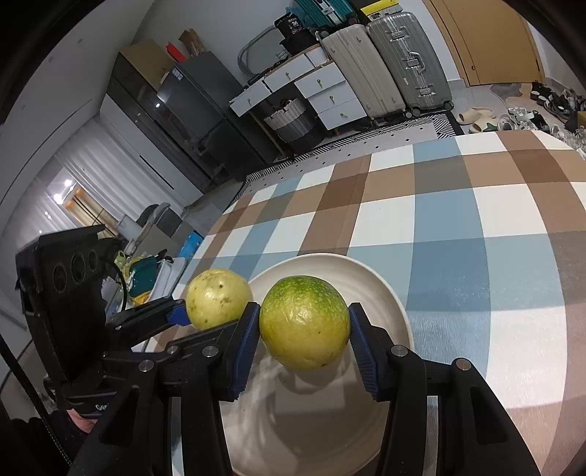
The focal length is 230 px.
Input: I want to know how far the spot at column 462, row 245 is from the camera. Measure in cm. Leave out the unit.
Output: 15
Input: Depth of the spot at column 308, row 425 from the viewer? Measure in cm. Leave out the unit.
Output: 13
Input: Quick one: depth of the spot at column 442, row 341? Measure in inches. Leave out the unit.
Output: 5
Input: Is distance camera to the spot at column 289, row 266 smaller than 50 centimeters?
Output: yes
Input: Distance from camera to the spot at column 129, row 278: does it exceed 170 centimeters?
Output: no
